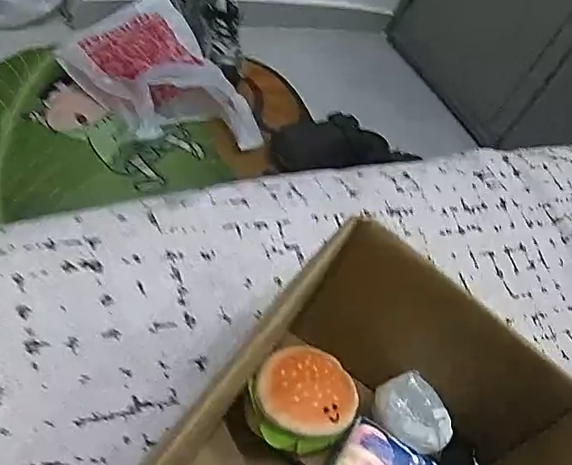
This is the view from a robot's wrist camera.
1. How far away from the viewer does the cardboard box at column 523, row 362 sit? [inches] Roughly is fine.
11 in.
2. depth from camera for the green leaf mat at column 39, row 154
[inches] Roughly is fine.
38 in.
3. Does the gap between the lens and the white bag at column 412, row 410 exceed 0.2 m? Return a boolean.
True
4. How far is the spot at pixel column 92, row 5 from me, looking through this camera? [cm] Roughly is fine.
122 cm.
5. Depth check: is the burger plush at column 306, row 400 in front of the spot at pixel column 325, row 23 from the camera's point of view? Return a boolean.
True
